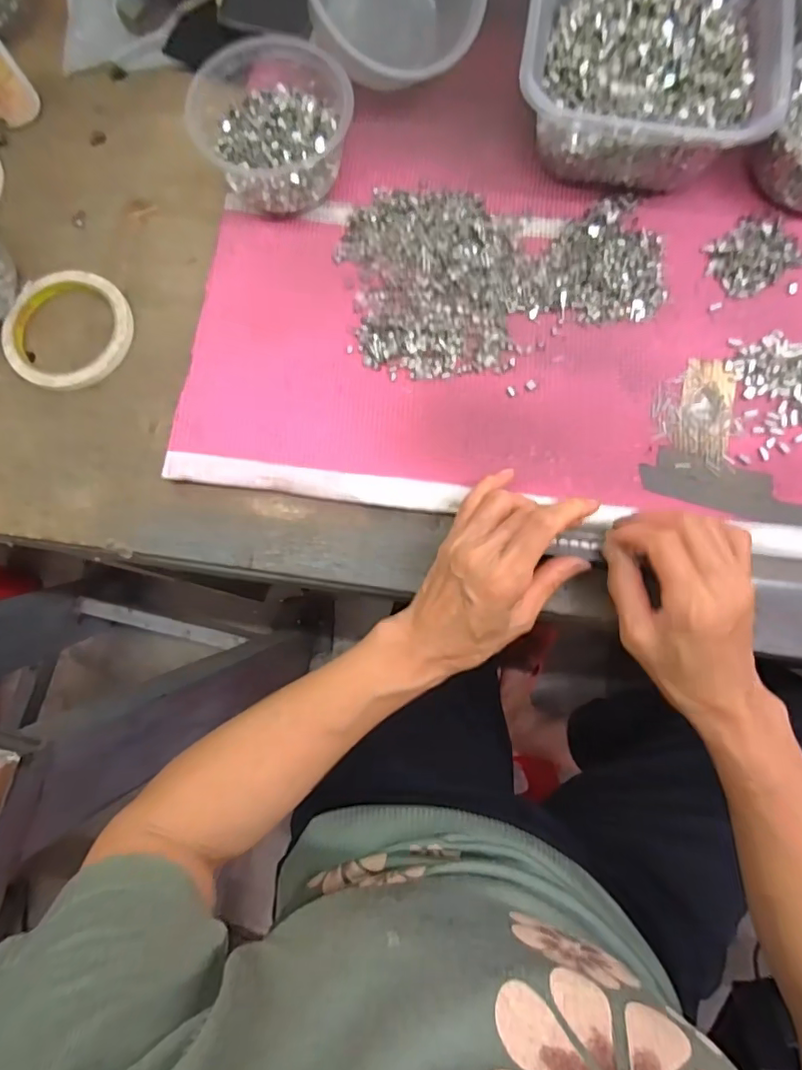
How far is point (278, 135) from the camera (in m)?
0.388
